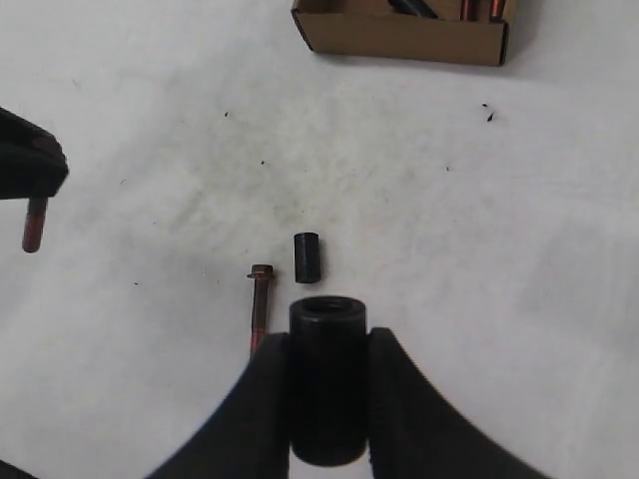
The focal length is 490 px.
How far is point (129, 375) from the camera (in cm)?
37.9
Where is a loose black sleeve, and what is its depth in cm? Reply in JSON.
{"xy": [305, 258], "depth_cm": 35.0}
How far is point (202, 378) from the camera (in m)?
0.36
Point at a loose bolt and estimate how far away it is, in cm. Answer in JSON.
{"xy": [261, 305], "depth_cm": 36.0}
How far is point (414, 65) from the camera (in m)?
0.38
